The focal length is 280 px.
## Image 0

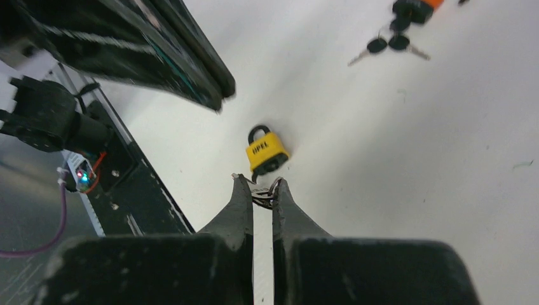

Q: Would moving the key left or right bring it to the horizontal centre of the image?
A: left
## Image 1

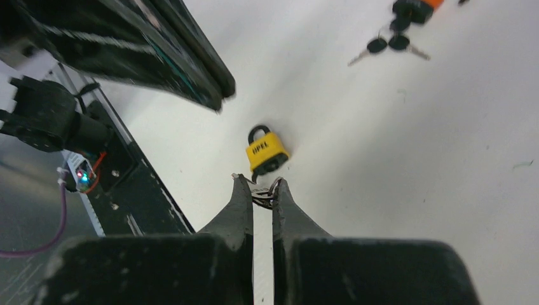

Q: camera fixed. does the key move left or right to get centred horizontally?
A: left
